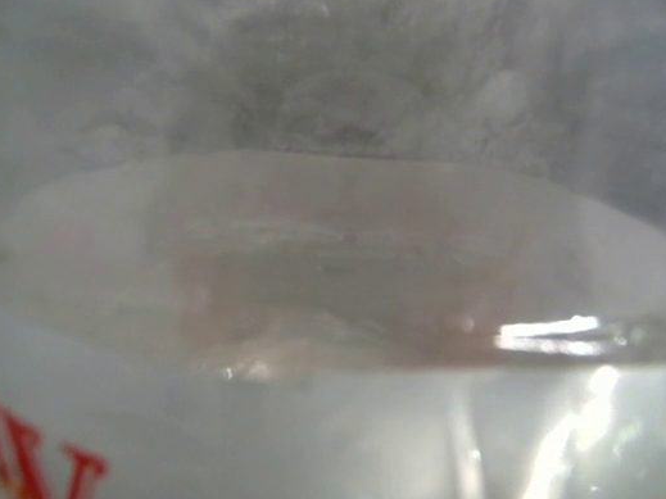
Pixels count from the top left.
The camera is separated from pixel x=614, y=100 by 8 cm.
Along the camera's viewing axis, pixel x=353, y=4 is 8 cm out.
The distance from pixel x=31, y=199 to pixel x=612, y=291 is 11 cm.
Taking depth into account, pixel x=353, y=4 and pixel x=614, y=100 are 5 cm apart.
